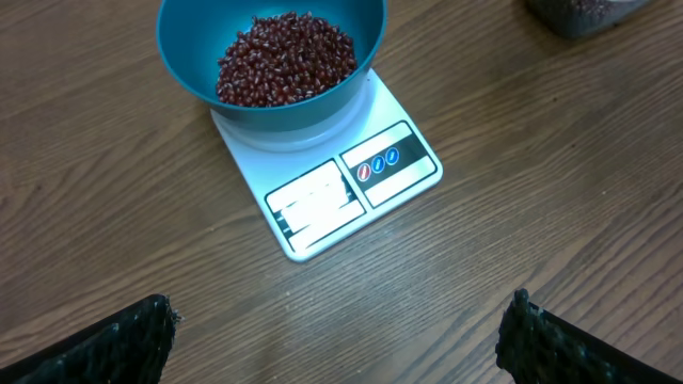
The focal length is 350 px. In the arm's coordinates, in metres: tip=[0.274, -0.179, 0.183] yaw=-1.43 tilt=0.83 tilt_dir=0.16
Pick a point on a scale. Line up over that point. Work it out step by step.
Scale: pixel (333, 172)
Where the gripper would land: (346, 325)
Gap right in the image ≈ -0.011 m
Gap up in the image ≈ 0.121 m
Image right, in the arm's axes = (cos(yaw), sin(yaw)) = (cos(-1.43), sin(-1.43)) = (0.140, -0.990)
Image up, in the arm's axes = (-sin(yaw), cos(yaw)) = (0.990, 0.140)
Move = gap right × image right + gap up × image up = -0.011 × (0.140, -0.990) + 0.121 × (0.990, 0.140) = (0.118, 0.028) m
Target = tip + move = (0.274, -0.179) + (0.118, 0.028) = (0.392, -0.151) m
Distance to move = √(0.118² + 0.028²) = 0.121 m
Lined up before the move (within 0.02 m)? 0.121 ≥ 0.02, so no
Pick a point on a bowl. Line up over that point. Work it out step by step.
Bowl: pixel (200, 25)
Where the gripper would land: (346, 325)
Gap right in the image ≈ -0.121 m
Gap up in the image ≈ 0.229 m
Image right, in the arm's axes = (cos(yaw), sin(yaw)) = (cos(-1.43), sin(-1.43)) = (0.140, -0.990)
Image up, in the arm's axes = (-sin(yaw), cos(yaw)) = (0.990, 0.140)
Move = gap right × image right + gap up × image up = -0.121 × (0.140, -0.990) + 0.229 × (0.990, 0.140) = (0.210, 0.152) m
Target = tip + move = (0.274, -0.179) + (0.210, 0.152) = (0.484, -0.027) m
Distance to move = √(0.210² + 0.152²) = 0.259 m
Lined up before the move (within 0.02 m)? 0.259 ≥ 0.02, so no
